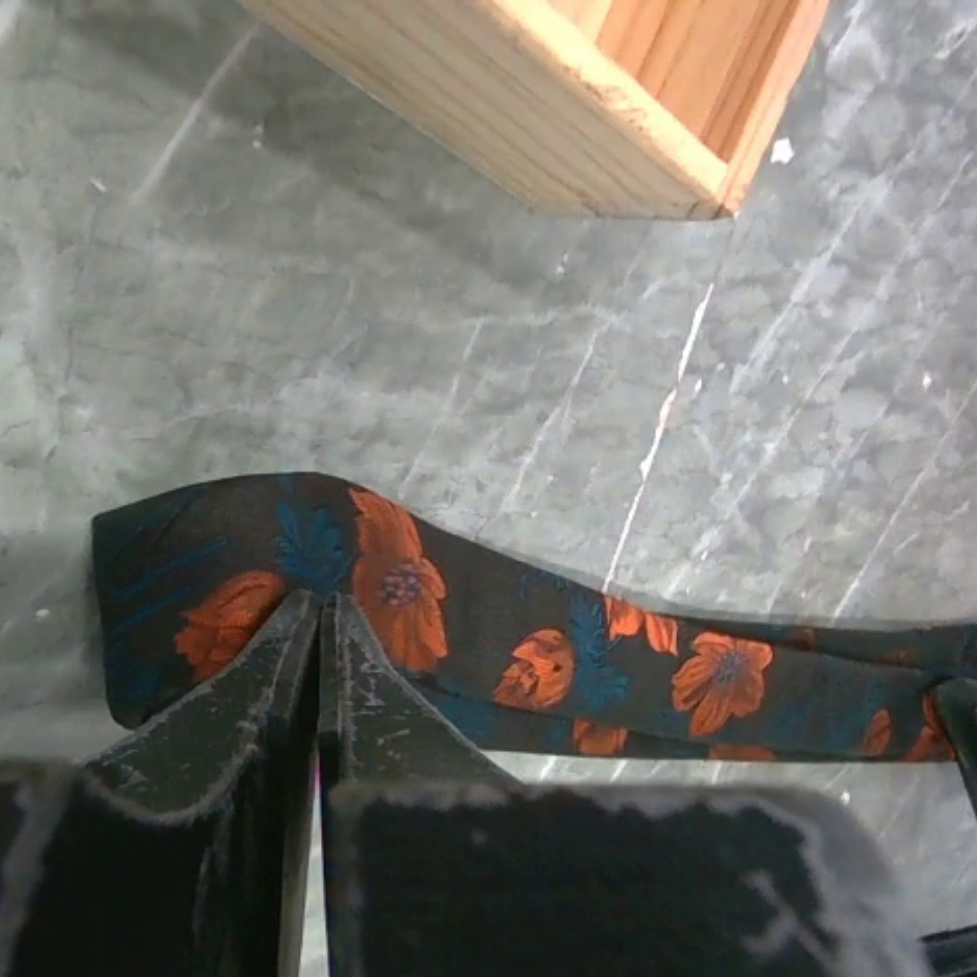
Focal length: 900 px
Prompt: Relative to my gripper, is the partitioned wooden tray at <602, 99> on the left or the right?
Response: right

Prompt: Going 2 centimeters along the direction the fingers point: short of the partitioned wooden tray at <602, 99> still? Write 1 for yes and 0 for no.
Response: 1

